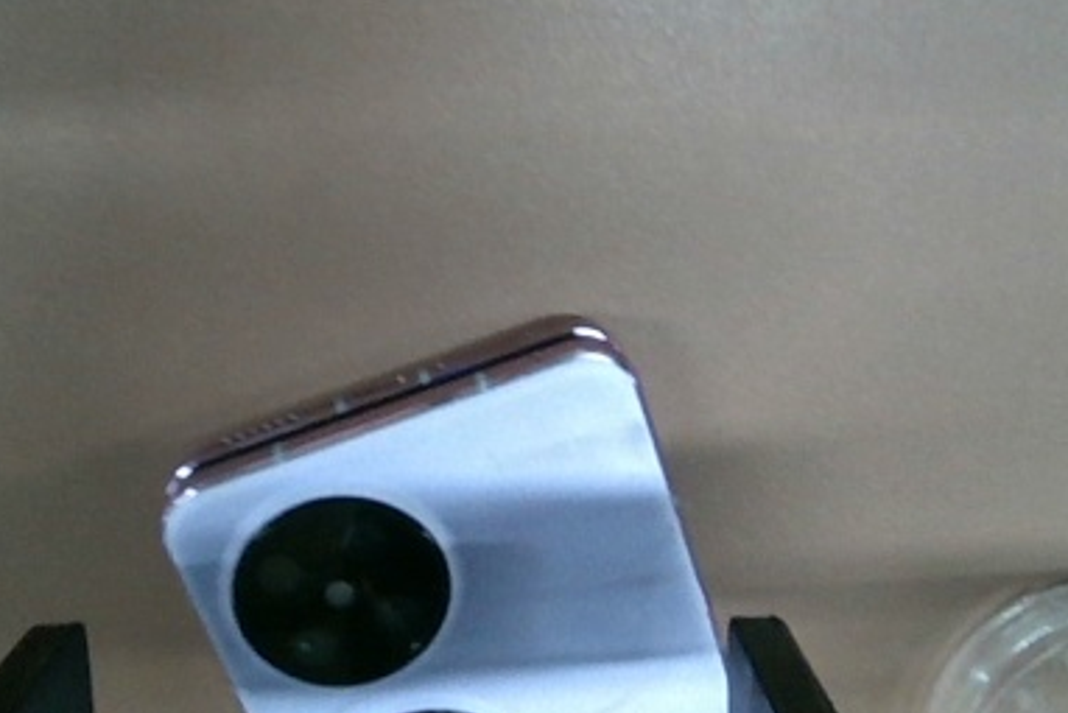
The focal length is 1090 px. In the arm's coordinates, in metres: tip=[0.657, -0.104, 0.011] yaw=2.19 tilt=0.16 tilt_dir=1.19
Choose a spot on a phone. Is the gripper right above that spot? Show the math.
Phone: pixel (504, 549)
Spot straight below the gripper: (410, 623)
Error right in the picture ≈ 0.015 m
Error up in the picture ≈ 0.012 m
Picture right, in the arm's axes = (cos(yaw), sin(yaw)) = (cos(2.19), sin(2.19)) = (-0.580, 0.814)
Picture up, in the arm's axes = (-sin(yaw), cos(yaw)) = (-0.814, -0.580)
Move = error right × picture right + error up × picture up = 0.015 × (-0.580, 0.814) + 0.012 × (-0.814, -0.580) = (-0.018, 0.005) m
New position = tip + move = (0.657, -0.104) + (-0.018, 0.005) = (0.639, -0.099) m
Length of the move = √((-0.018)² + 0.005²) = 0.019 m
Lined up (within 0.02 m)? 0.019 < 0.02, so yes
